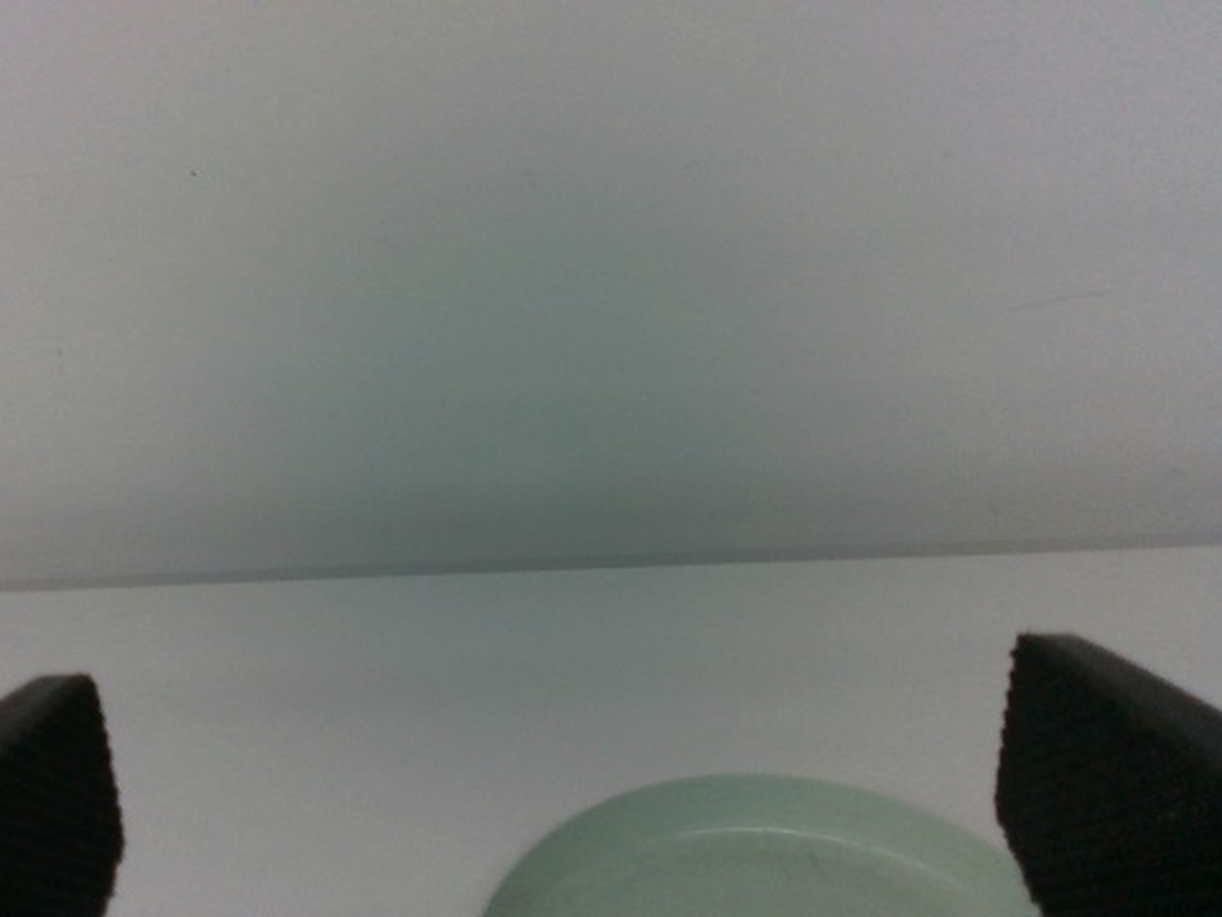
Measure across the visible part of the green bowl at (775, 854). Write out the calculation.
Physical size: about 15.8 cm
Edge pixels: (533, 845), (991, 845)
Size in pixels = 991 - 533 = 458 px
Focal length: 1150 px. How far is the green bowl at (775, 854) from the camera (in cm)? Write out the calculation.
Depth = focal length * physical size / size in pixels = 1150 * 15.8 / 458 = 39.7 cm
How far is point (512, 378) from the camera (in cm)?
64.8
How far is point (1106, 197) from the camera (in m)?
0.619
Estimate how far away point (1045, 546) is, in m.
0.702
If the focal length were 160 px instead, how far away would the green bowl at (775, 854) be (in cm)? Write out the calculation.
Depth = focal length * physical size / size in pixels = 160 * 15.8 / 458 = 5.5 cm
